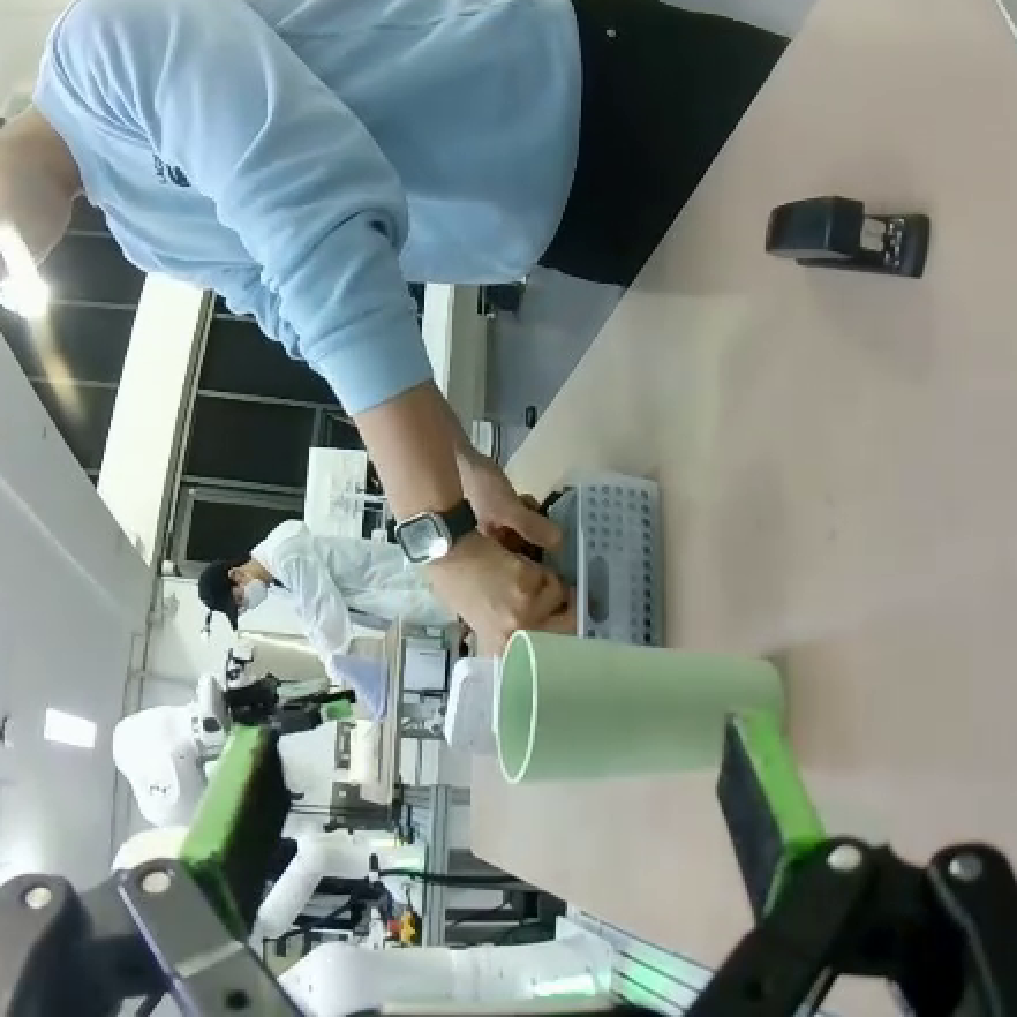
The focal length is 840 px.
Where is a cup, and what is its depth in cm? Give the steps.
Pixel: (628, 704)
Endpoints: (638, 646), (638, 776)
Size in pixels = 776 - 646 = 130 px
Real size: about 7.3 cm
Depth = focal length * real size / size in pixels = 840 * 7.3 / 130 = 47.2 cm
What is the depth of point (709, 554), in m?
0.583
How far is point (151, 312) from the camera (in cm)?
554.2
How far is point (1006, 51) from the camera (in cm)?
28.9
